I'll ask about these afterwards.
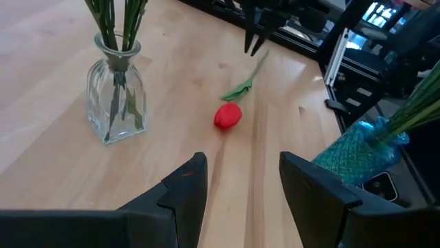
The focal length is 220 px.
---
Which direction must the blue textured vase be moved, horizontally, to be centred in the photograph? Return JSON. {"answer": "left"}
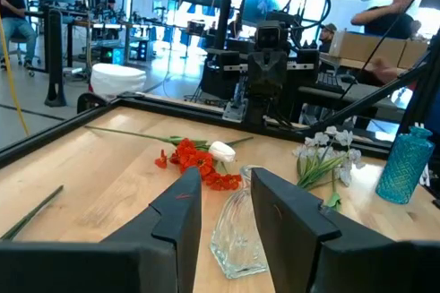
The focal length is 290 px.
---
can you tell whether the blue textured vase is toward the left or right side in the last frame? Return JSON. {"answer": "right"}
